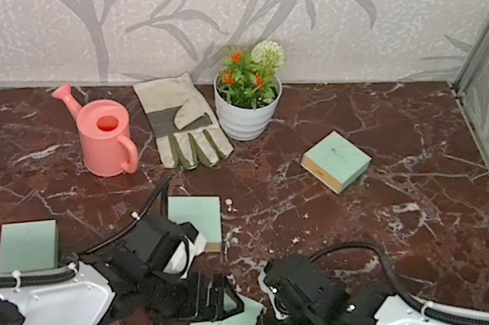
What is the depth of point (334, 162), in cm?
106.8
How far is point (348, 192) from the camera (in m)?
1.06
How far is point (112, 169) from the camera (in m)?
1.07
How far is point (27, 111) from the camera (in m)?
1.19
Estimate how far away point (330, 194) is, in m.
1.06
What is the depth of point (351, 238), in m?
1.00
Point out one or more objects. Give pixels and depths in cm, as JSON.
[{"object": "pink watering can", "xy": [108, 149], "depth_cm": 102.3}, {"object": "grey work gloves", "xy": [188, 137], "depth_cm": 113.0}, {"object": "potted plant white pot", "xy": [248, 86], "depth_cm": 102.4}]
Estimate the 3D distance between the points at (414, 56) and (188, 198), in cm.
61.3
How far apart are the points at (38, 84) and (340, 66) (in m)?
0.68
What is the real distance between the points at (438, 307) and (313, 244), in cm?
42.3
